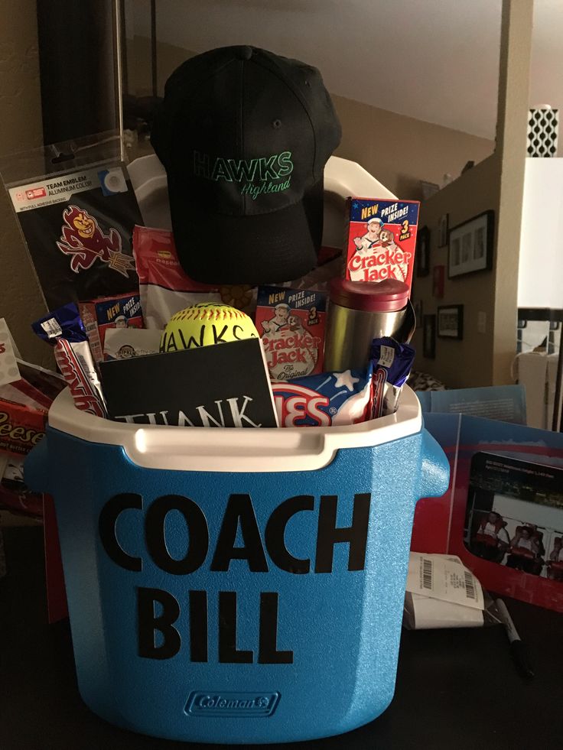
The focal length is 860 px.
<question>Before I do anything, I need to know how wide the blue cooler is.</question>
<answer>My estimate is 31.5 centimetres.</answer>
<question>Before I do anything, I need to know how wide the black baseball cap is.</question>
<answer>My estimate is 18.6 centimetres.</answer>
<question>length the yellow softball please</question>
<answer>9.0 centimetres or so.</answer>
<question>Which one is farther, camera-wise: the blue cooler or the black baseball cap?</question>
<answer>The black baseball cap sits farther back.</answer>
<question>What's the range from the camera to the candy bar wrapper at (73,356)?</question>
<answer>Approximately 84.2 centimetres.</answer>
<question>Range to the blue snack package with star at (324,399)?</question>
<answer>Roughly 83.8 centimetres.</answer>
